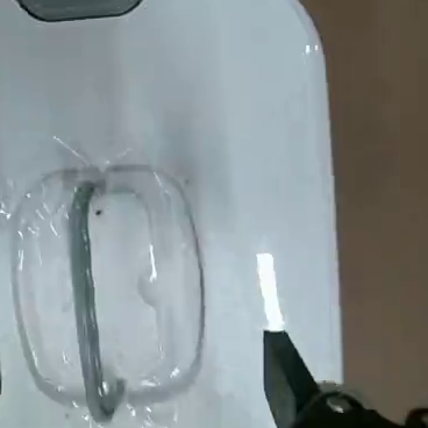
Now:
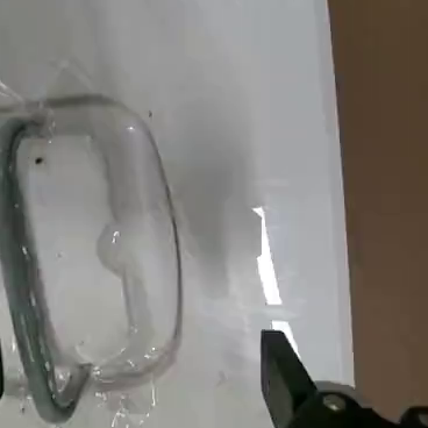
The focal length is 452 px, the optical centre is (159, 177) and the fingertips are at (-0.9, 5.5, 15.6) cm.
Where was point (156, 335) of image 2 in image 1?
[180, 359]
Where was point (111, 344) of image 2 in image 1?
[143, 364]
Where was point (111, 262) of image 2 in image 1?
[148, 296]
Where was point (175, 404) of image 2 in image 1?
[193, 418]
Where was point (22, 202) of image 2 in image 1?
[90, 246]
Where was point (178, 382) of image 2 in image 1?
[196, 400]
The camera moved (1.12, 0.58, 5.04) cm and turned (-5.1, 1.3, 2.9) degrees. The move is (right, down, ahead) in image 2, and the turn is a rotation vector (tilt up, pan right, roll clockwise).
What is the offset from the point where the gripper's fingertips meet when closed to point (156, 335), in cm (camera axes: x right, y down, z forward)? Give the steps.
Match in image 1: (180, 359)
Lens distortion: small
Without the rotation = (180, 359) rotated by (5.1, -1.3, -2.9) degrees = (177, 313)
Parallax in y = 313 - 335 = -22 px
Pixels from centre = 313 - 177 = 136 px
Depth = (focal length * move down - pixels from centre * move ahead) / parallax = (452 * 0.58 - 136 * 5.04) / (-22) = (262.16 - 685.44) / (-22) = -423.28 / (-22) = 19.2 cm
Right of the camera = (x - centre x) * depth / focal length = (156 - 159) * 19.2 / 452 = -0.1 cm
Down from the camera = (y - centre y) * depth / focal length = (335 - 177) * 19.2 / 452 = 6.7 cm
Offset = (right, down, depth) - fingertips = (-0.1, 6.7, 19.2) - (-0.9, 5.5, 15.6) = (0.8, 1.2, 3.6) cm
Between the fingers? no
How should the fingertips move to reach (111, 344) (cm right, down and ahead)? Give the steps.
Match in image 1: (143, 364)
Lens distortion: small
Without the rotation = (143, 364) rotated by (5.1, -1.3, -2.9) degrees = (142, 319)
Parallax in x = 142 - 111 = 31 px
Pixels from centre = 142 - 159 = -17 px
Depth = (focal length * move right - pixels from centre * move ahead) / parallax = (452 * 1.12 - (-17) * 5.04) / 31 = (506.24 - (-85.68)) / 31 = 591.92 / 31 = 19.1 cm
Right of the camera = (x - centre x) * depth / focal length = (111 - 159) * 19.1 / 452 = -2.0 cm
Down from the camera = (y - centre y) * depth / focal length = (344 - 177) * 19.1 / 452 = 7.1 cm
Offset = (right, down, depth) - fingertips = (-2.0, 7.1, 19.1) - (-0.9, 5.5, 15.6) = (-1.1, 1.6, 3.5) cm
Between the fingers? no
